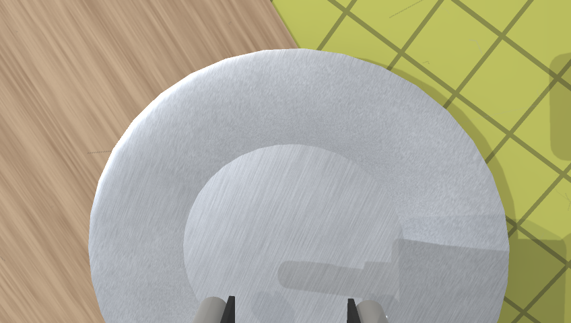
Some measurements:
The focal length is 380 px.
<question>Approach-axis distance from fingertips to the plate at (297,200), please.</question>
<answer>3.5 centimetres from the fingertips.</answer>
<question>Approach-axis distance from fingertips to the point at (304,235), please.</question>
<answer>3.5 centimetres from the fingertips.</answer>
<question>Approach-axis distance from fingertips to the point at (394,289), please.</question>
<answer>3.2 centimetres from the fingertips.</answer>
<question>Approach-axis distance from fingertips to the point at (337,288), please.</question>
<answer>3.4 centimetres from the fingertips.</answer>
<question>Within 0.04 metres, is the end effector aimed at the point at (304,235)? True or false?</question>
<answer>True</answer>
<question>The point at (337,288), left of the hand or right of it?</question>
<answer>I'd say right.</answer>
